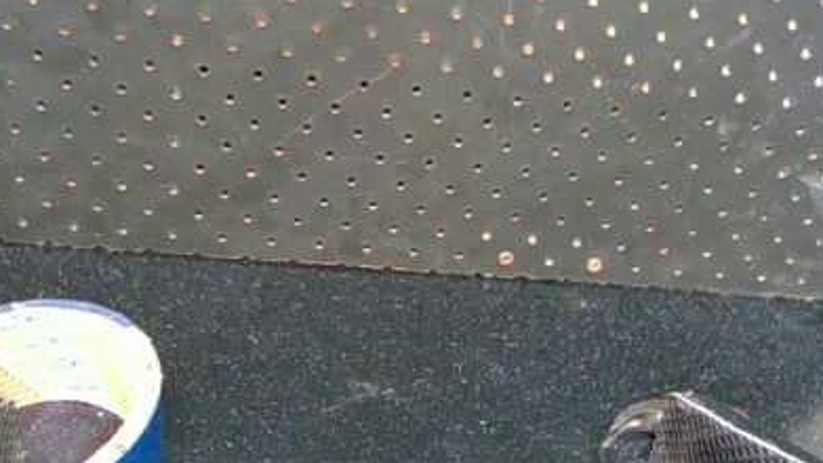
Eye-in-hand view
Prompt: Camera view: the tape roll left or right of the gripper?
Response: left

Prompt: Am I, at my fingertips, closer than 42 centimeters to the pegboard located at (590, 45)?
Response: yes

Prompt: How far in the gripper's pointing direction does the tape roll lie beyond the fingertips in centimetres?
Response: about 12.2 centimeters

